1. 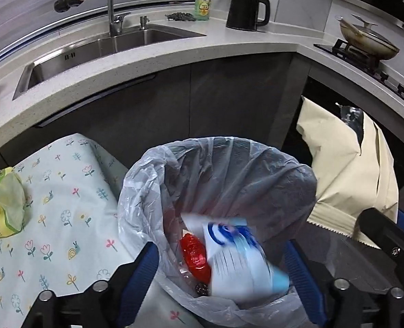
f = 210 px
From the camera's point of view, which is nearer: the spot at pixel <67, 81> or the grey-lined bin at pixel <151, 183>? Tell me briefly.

Pretty sure it's the grey-lined bin at pixel <151, 183>.

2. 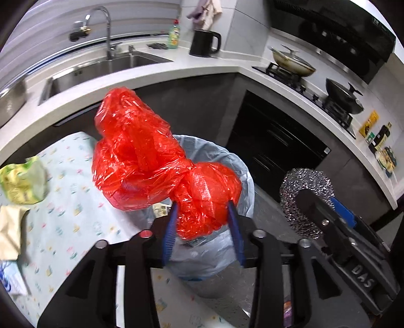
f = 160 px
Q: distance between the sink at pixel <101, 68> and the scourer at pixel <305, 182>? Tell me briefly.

They're about 970 millimetres apart.

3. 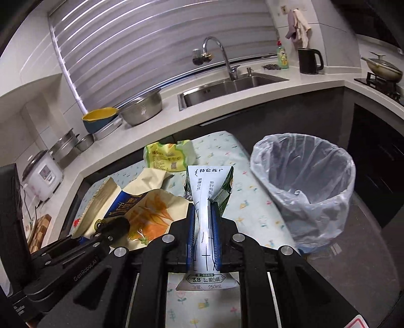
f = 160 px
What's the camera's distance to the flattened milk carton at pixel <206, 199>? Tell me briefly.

116 millimetres.

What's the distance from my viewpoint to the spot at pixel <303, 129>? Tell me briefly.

About 677 millimetres from the camera.

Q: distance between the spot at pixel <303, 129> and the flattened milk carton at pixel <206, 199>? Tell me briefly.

Roughly 803 millimetres in a straight line.

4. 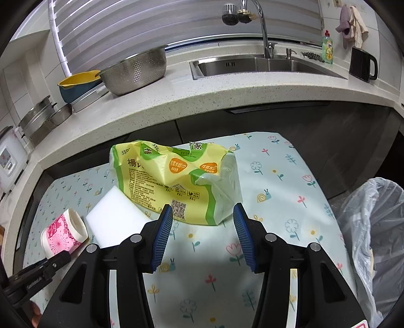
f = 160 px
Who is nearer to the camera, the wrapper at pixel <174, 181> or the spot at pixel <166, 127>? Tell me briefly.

The wrapper at pixel <174, 181>, I think.

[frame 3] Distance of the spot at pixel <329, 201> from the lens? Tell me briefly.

Approximately 206 millimetres.

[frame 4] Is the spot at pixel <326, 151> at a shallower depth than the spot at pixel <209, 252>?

No.

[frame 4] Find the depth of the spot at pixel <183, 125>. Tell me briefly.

It's 319 millimetres away.

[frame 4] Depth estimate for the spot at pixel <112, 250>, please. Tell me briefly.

The depth is 70 millimetres.

